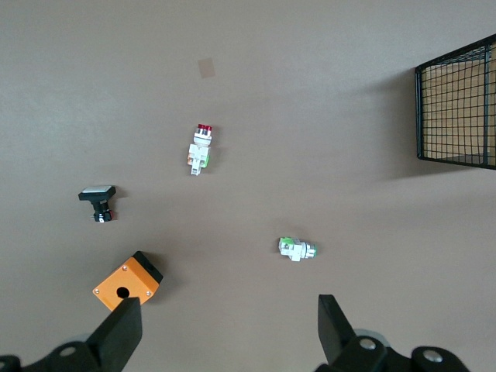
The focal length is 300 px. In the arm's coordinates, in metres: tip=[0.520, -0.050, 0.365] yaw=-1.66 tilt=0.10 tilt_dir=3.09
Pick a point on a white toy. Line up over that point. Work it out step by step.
White toy: pixel (198, 155)
Where the gripper would land: (243, 185)
Offset right in the picture ≈ -0.071 m
Offset up in the picture ≈ 0.055 m
Picture right, in the arm's axes = (cos(yaw), sin(yaw)) = (cos(-1.66), sin(-1.66)) = (-0.089, -0.996)
Picture up, in the arm's axes = (-sin(yaw), cos(yaw)) = (0.996, -0.089)
Move = offset right × picture right + offset up × picture up = -0.071 × (-0.089, -0.996) + 0.055 × (0.996, -0.089) = (0.061, 0.066) m
New position = tip + move = (0.520, -0.050) + (0.061, 0.066) = (0.581, 0.016) m
Distance to move = √(0.061² + 0.066²) = 0.090 m
Lined up already (within 0.02 m)? 0.090 ≥ 0.02, so no
